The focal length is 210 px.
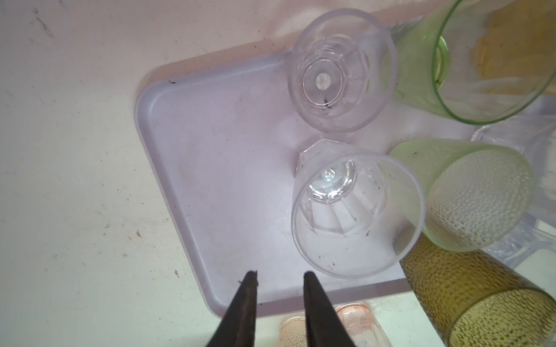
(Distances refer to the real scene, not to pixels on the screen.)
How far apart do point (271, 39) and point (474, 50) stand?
0.177 metres

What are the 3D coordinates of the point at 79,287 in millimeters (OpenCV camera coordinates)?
(-248, 134, 262)

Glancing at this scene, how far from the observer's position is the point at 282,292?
26.2 cm

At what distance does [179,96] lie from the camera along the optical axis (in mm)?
188

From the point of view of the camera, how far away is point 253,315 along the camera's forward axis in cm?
9.2

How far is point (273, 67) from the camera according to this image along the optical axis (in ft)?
0.592

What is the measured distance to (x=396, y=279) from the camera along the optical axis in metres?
0.256

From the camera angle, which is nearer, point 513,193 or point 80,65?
point 513,193

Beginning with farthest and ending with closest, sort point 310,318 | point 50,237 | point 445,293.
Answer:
point 50,237 > point 445,293 > point 310,318

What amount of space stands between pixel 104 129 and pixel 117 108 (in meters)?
0.026

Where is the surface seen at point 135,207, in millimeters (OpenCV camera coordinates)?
(-155, 34, 226)

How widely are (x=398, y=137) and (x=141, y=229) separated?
0.291 m

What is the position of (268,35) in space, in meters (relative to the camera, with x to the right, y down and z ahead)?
(-0.008, -0.111, 0.175)

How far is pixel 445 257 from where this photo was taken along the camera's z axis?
17.3cm

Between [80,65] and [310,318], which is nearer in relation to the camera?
[310,318]

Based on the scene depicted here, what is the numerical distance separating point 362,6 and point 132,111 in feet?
0.734

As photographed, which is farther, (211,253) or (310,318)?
(211,253)

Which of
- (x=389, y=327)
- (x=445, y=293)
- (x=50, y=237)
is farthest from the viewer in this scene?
(x=389, y=327)

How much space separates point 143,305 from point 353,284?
271mm

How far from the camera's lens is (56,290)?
0.865 feet

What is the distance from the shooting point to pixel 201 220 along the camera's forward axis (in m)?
0.228

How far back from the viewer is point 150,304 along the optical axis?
271 mm

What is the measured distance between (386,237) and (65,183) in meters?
0.313
